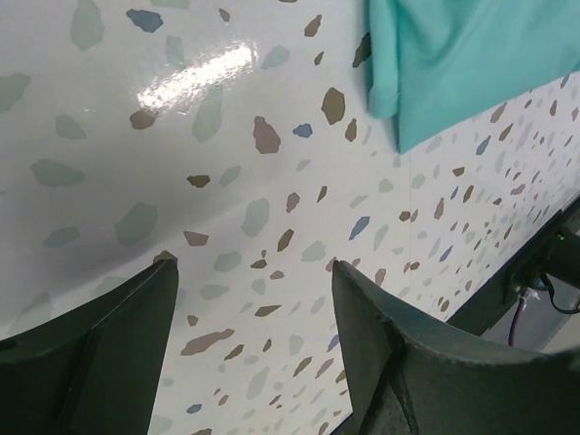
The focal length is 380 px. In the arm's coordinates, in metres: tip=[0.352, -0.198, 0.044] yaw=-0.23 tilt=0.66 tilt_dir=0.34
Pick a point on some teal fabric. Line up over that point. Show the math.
Teal fabric: at (468, 37)
Spot straight below the gripper: (213, 226)
Offset right in the image ≈ 0.112 m
Offset up in the image ≈ 0.079 m
Image right, in the arm's axes = (cos(yaw), sin(yaw)) = (cos(-0.23), sin(-0.23)) = (0.974, -0.228)
Image up, in the arm's axes = (-sin(yaw), cos(yaw)) = (0.228, 0.974)
Move = offset right × image right + offset up × image up = 0.112 × (0.974, -0.228) + 0.079 × (0.228, 0.974) = (0.127, 0.051) m
Target = tip + move = (0.352, -0.198) + (0.127, 0.051) = (0.479, -0.147) m
Length of the move = √(0.127² + 0.051²) = 0.137 m
Lined up before moving (within 0.02 m)? 0.137 ≥ 0.02, so no
